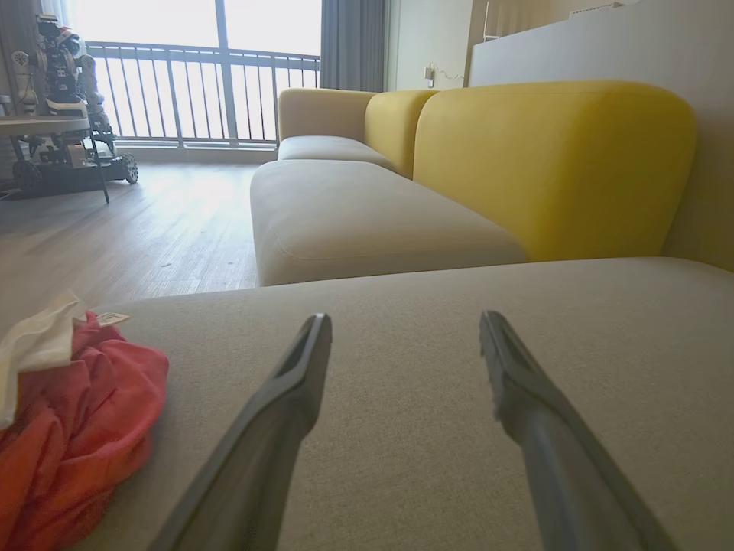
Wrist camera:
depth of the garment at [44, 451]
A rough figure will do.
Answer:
19 centimetres
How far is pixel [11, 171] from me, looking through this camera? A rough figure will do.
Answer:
252 centimetres
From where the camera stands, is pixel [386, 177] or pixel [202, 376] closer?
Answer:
Pixel [202, 376]
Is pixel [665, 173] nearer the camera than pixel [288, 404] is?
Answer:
No
